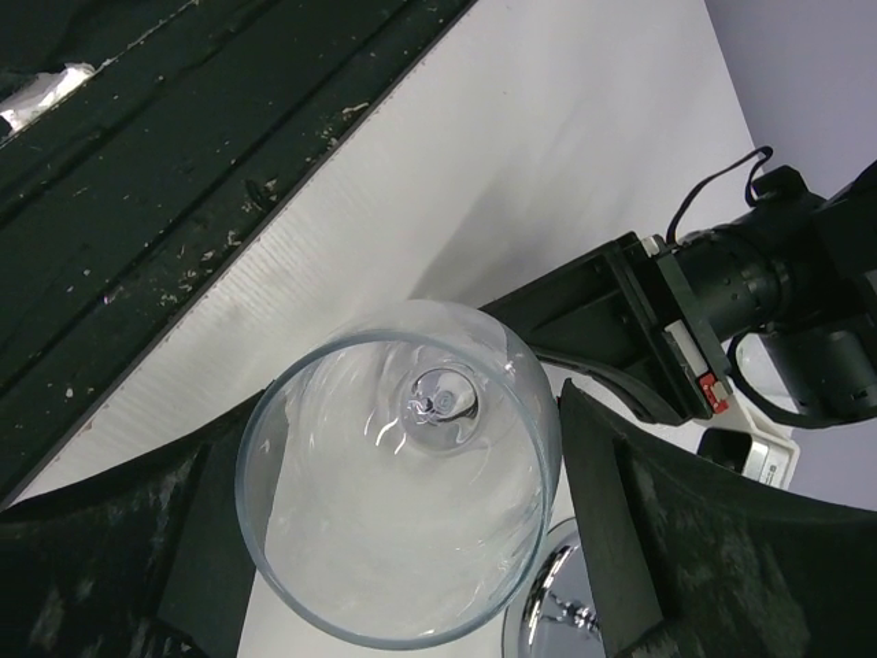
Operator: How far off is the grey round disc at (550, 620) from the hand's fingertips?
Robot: 31.5 cm
